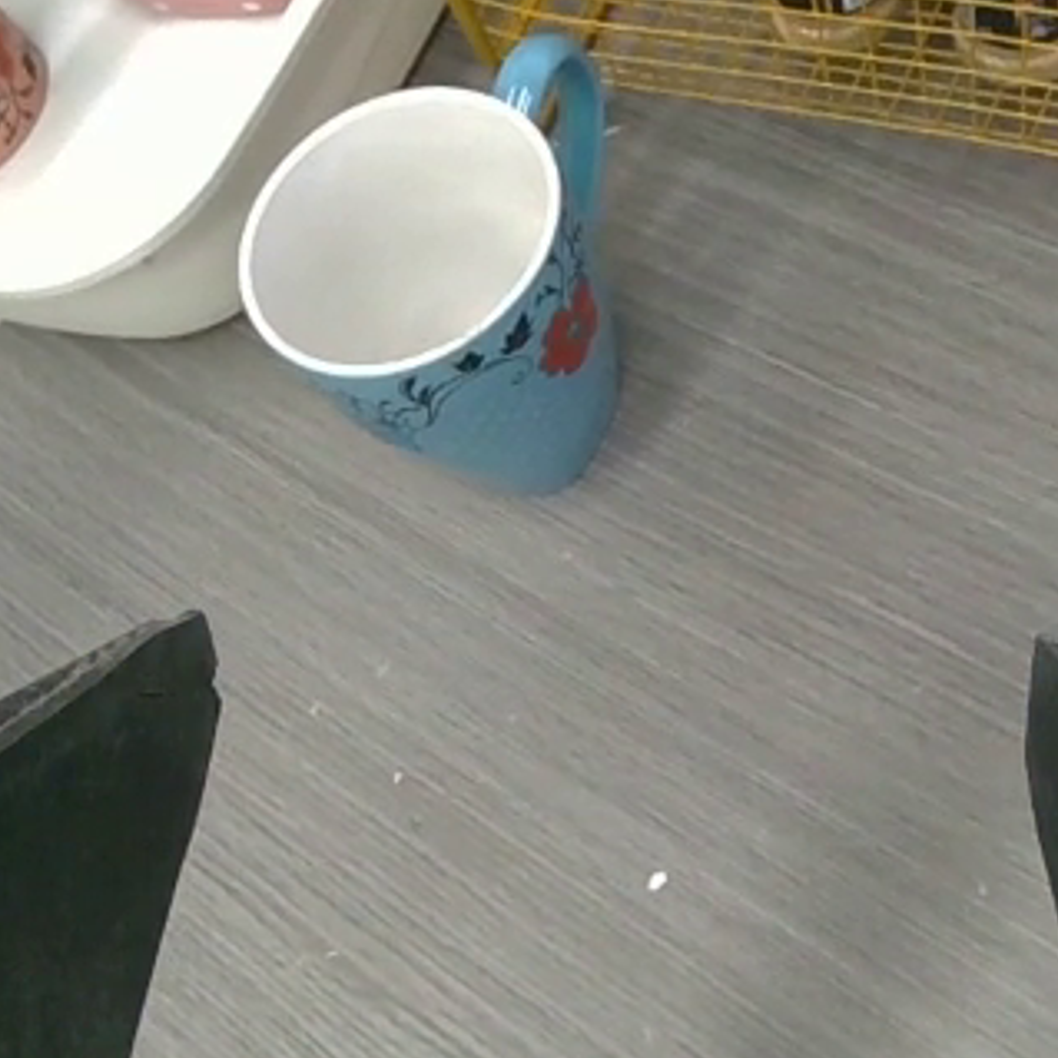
**Question:** would the mug seen at (x=422, y=290) be more than 4.5 cm across
**Answer:** yep

**Question:** distance from camera to the mug seen at (x=422, y=290)?
**Answer:** Maybe 38.7 cm.

